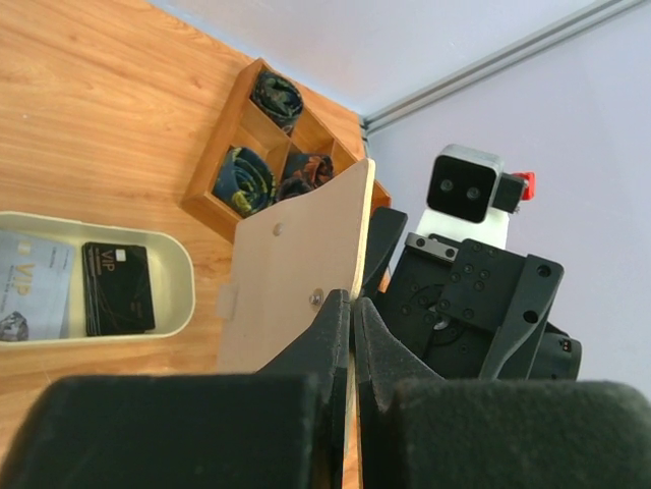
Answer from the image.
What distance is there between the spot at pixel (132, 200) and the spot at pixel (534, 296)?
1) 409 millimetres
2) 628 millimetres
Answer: 1
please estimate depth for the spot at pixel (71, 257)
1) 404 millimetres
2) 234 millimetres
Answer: 1
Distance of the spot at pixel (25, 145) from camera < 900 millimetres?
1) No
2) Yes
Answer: 2
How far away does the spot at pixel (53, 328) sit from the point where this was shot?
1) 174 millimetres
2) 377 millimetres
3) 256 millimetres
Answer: 2
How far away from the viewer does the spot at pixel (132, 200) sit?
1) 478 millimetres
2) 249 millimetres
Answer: 1
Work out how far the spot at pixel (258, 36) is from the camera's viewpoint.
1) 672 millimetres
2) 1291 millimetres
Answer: 1
